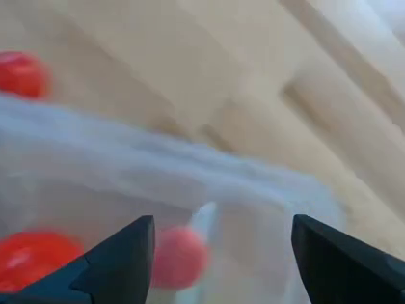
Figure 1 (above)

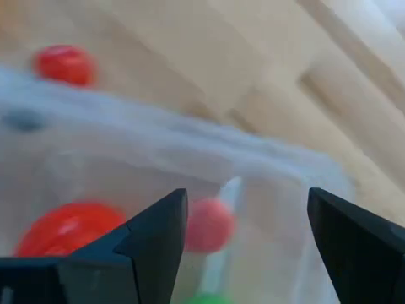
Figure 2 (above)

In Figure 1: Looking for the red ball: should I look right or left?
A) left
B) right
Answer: A
